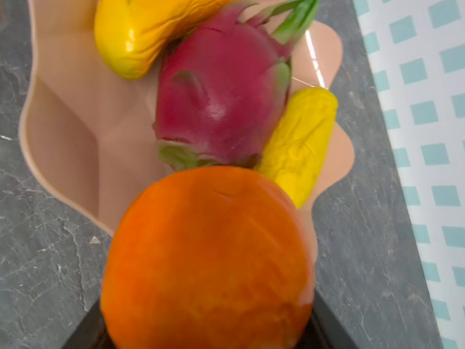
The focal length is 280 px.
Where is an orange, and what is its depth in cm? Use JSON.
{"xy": [207, 278], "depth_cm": 6.6}
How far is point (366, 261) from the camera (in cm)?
34.9
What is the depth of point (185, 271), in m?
0.067
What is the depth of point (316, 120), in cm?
21.2
